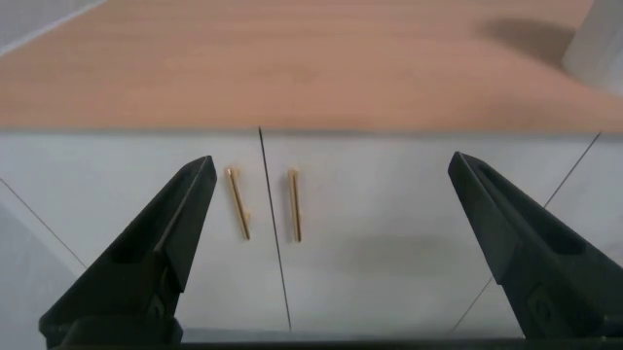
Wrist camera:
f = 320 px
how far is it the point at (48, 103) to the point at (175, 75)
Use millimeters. 150 mm
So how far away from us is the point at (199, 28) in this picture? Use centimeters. 58 cm
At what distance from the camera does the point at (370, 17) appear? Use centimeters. 64 cm
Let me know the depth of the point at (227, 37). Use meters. 0.54 m
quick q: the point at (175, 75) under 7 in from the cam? no
